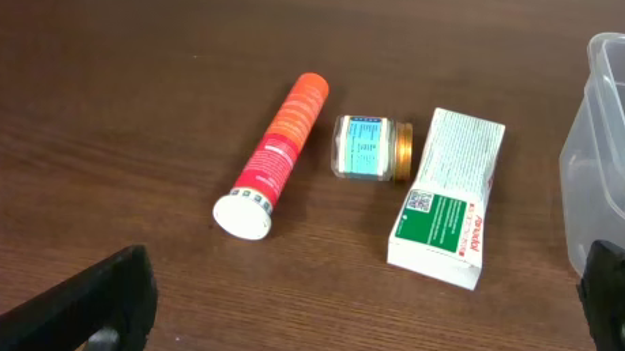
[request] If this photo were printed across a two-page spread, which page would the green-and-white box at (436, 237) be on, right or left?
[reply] right
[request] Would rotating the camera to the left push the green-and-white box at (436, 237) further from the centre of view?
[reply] yes
